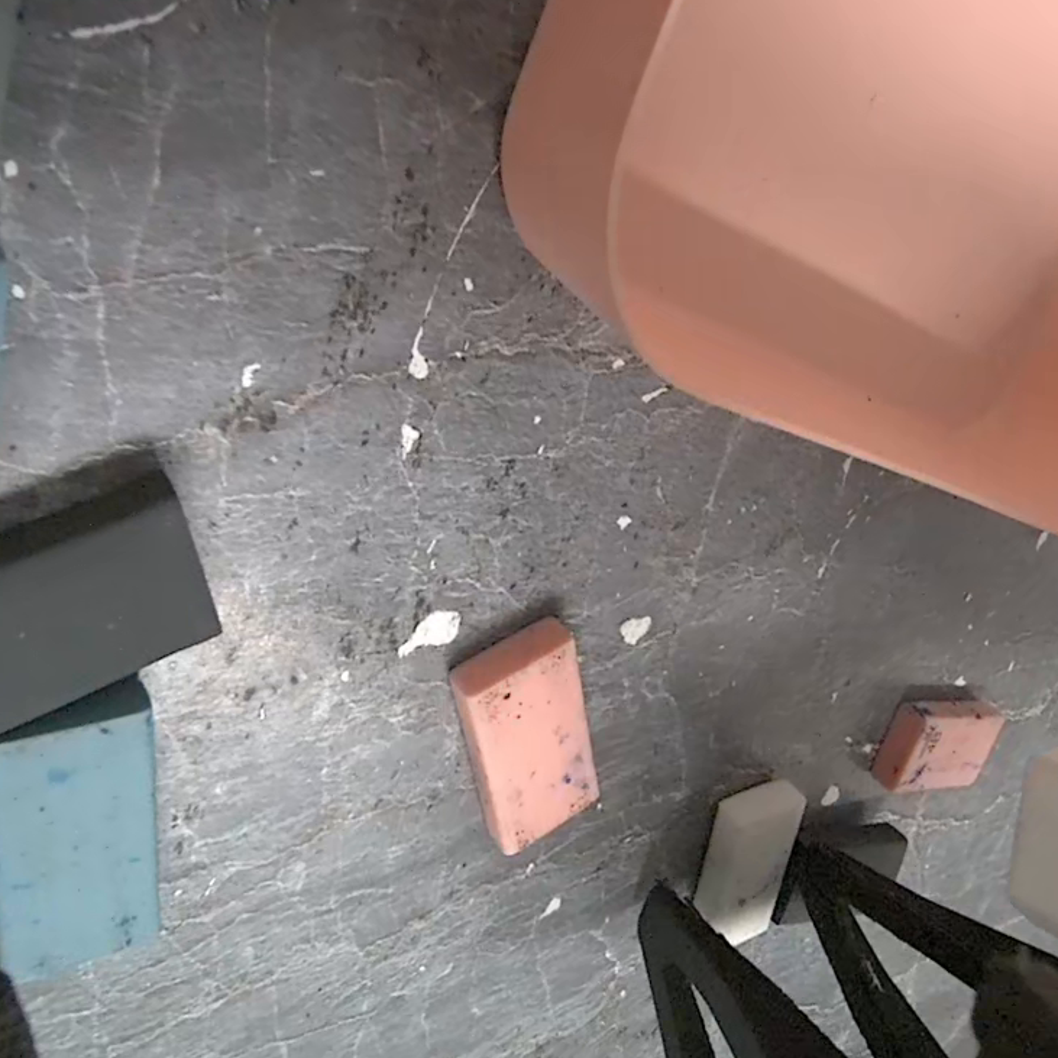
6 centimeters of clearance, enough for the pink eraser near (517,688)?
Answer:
yes
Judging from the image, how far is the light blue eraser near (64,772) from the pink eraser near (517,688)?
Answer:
approximately 8.0 centimeters
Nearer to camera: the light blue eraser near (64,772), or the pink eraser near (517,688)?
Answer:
the light blue eraser
